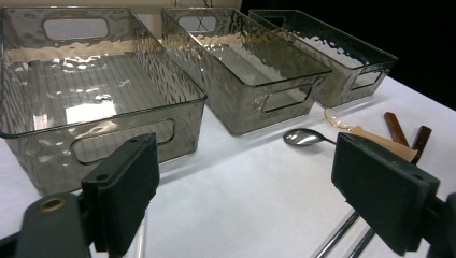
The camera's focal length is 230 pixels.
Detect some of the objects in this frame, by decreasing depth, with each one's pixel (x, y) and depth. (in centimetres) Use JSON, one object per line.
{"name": "clear gray plastic bin", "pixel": [252, 79], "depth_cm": 41.7}
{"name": "brown wooden chopstick", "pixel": [395, 129], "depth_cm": 35.8}
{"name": "clear gray plastic bin", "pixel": [359, 68], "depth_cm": 34.8}
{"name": "clear gray plastic bin", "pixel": [77, 84], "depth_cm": 32.0}
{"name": "metal spoon", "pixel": [297, 137], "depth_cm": 31.3}
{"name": "metal rod", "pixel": [354, 216], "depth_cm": 24.0}
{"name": "metal rod", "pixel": [142, 229], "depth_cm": 19.5}

